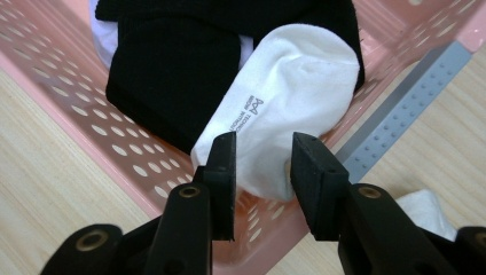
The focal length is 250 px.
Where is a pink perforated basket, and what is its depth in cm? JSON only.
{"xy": [49, 60], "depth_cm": 15.3}
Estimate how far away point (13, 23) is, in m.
0.158
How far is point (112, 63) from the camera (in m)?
0.163
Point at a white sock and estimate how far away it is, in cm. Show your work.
Position in the image: (289, 95)
Edges: (234, 82), (319, 133)
Span in the image = sqrt((319 - 234)**2 + (133 - 82)**2) = 99 px
Real span ~ 6.6 cm
Distance from the camera = focal length * real span / span in the image = 250 * 6.6 / 99 = 16.7 cm
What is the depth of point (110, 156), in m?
0.113
